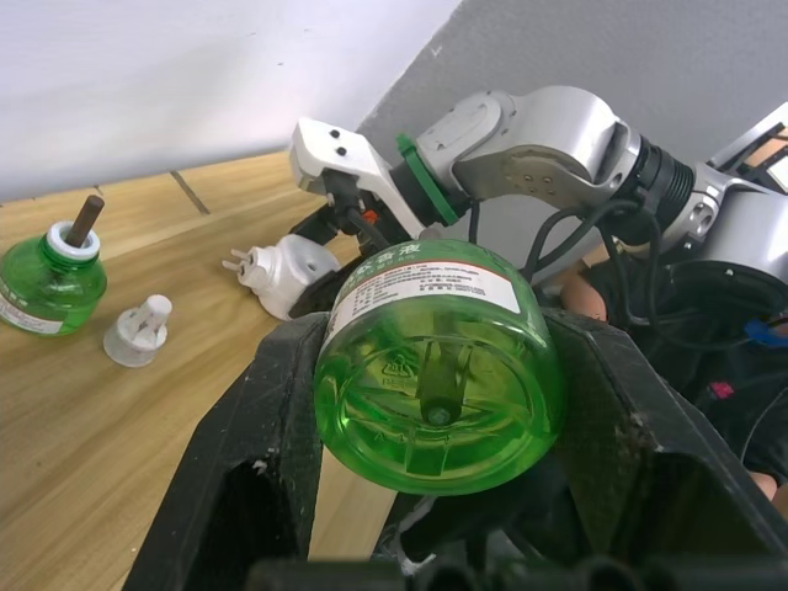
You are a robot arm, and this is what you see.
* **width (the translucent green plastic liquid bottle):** 40 millimeters
